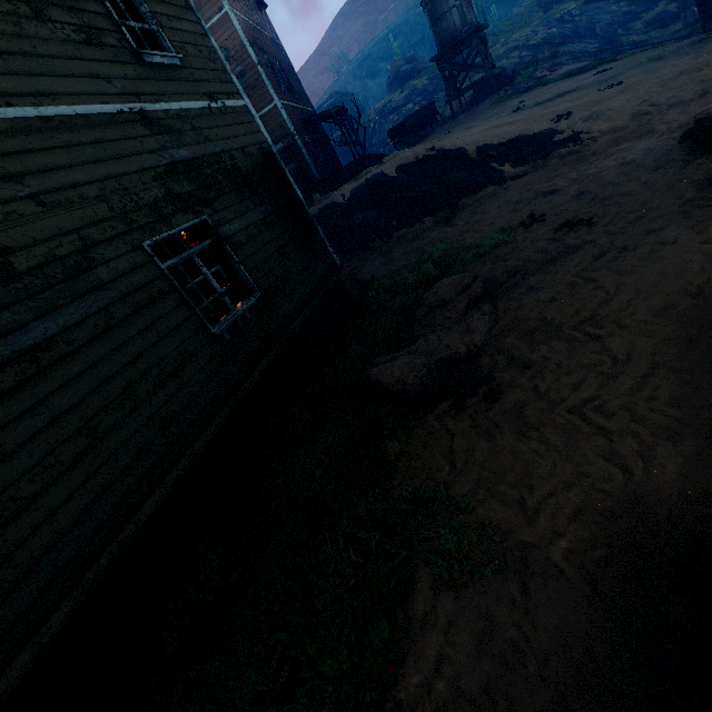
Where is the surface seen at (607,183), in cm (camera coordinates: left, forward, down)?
(-538, 760, -369)

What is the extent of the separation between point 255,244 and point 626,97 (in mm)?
12374

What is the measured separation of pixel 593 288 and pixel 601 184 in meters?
4.60

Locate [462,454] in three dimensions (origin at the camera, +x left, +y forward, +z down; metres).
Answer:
(-1.07, 3.60, 0.99)

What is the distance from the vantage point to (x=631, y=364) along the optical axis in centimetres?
348

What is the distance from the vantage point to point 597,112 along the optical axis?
10.8 m

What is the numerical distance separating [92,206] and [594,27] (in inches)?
1582

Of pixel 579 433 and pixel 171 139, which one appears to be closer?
pixel 579 433

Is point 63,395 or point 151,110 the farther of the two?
point 151,110

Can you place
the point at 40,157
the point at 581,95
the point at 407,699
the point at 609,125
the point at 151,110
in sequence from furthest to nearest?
1. the point at 581,95
2. the point at 609,125
3. the point at 151,110
4. the point at 40,157
5. the point at 407,699

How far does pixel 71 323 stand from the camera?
3805mm

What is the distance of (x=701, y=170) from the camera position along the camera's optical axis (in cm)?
597

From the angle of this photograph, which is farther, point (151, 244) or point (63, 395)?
point (151, 244)

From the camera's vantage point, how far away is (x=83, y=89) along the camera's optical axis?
4.61 meters

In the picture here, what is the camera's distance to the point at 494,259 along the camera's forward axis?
721 centimetres

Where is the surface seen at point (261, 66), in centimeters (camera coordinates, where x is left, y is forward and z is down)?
(462, 1750, -1425)

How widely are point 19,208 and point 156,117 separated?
9.25 ft

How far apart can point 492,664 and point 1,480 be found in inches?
160

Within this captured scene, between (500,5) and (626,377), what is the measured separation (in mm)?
73028

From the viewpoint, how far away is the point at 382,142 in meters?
35.0

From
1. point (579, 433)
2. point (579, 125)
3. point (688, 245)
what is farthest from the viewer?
point (579, 125)

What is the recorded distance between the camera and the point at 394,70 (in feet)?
134

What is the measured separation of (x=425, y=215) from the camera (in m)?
12.7
